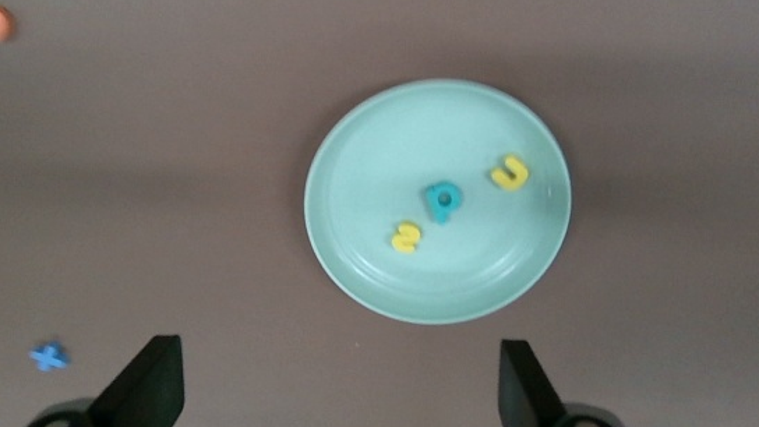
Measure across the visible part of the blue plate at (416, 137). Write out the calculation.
True size ≈ 19.8 cm
Edges: (304, 201), (569, 201)
Size in pixels = 569 - 304 = 265 px
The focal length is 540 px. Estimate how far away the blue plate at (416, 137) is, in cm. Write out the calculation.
Depth = focal length · true size / size in pixels = 540 · 19.8 / 265 = 40.3 cm
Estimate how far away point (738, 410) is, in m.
0.490
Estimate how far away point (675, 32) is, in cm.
38.2
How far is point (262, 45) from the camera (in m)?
0.392
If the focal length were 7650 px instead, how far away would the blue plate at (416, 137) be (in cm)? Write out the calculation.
Depth = focal length · true size / size in pixels = 7650 · 19.8 / 265 = 571.6 cm
